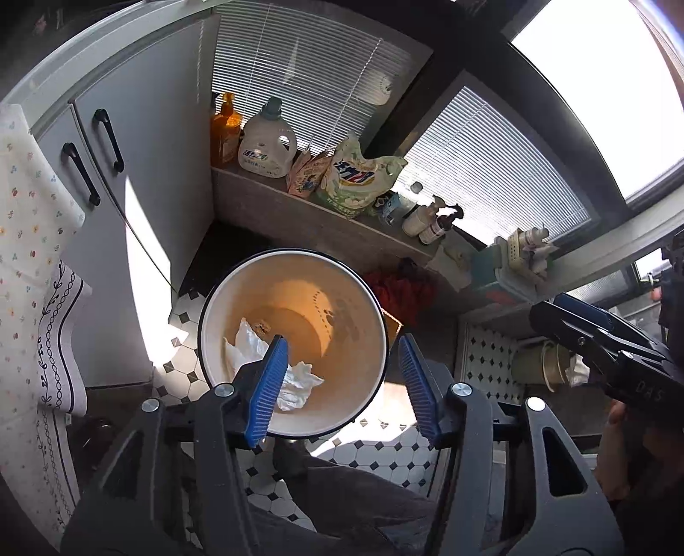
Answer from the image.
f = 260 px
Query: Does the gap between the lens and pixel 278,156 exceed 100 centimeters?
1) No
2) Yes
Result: 1
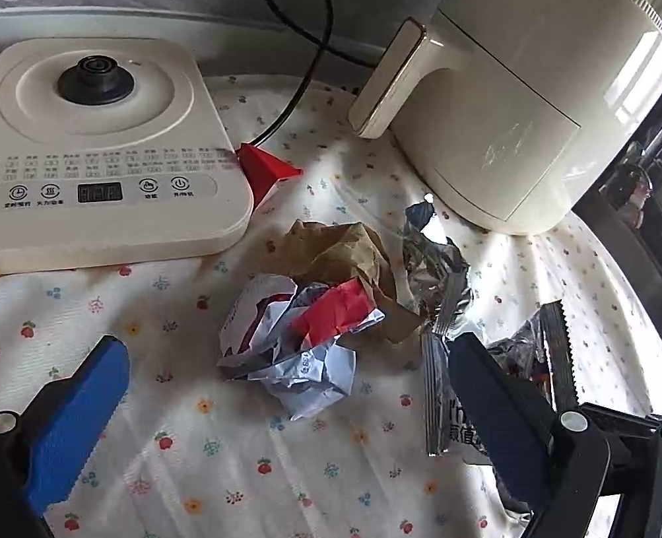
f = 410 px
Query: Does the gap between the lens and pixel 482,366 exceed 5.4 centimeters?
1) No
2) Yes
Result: 2
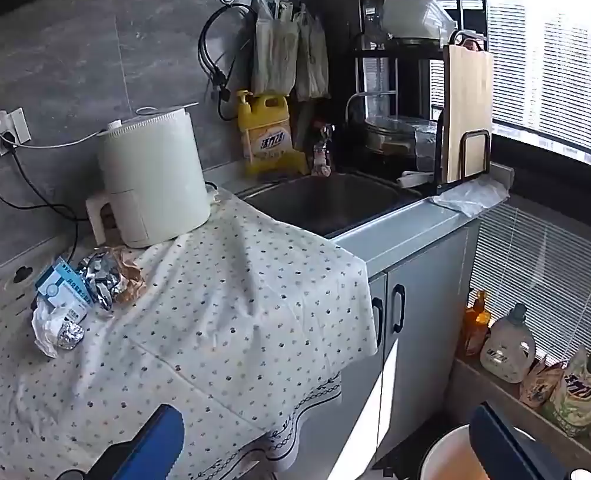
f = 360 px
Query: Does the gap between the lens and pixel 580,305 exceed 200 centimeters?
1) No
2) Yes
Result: 1
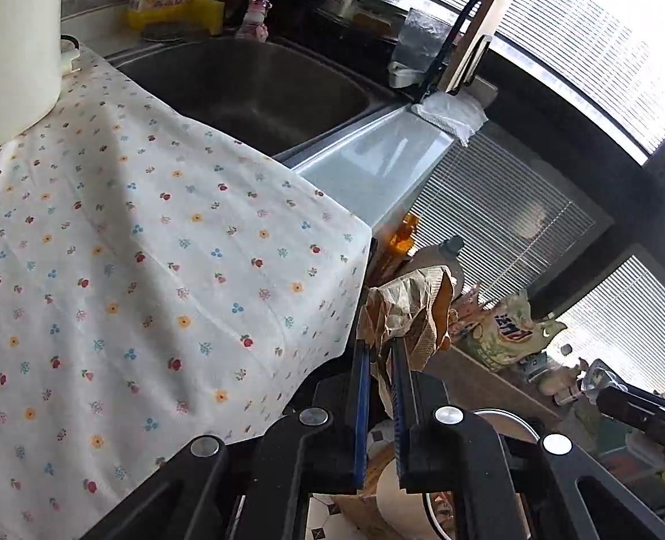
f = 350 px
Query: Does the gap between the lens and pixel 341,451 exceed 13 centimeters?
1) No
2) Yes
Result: 1
